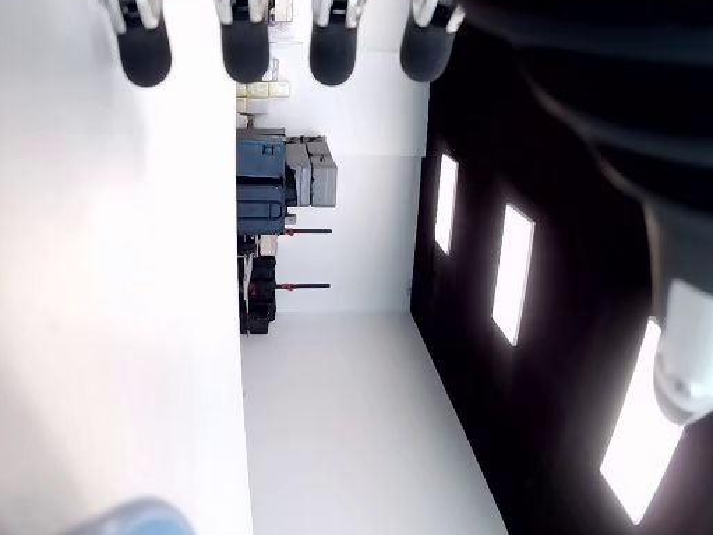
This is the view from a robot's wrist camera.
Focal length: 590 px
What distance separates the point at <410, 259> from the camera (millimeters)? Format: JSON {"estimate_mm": 4419}
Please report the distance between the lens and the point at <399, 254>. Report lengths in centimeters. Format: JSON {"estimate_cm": 441.6}
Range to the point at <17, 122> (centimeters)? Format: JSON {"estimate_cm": 7.4}
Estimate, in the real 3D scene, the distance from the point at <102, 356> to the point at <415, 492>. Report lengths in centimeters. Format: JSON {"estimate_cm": 317.0}
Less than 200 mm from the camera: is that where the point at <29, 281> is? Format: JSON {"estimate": true}
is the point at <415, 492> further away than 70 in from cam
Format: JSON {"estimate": true}
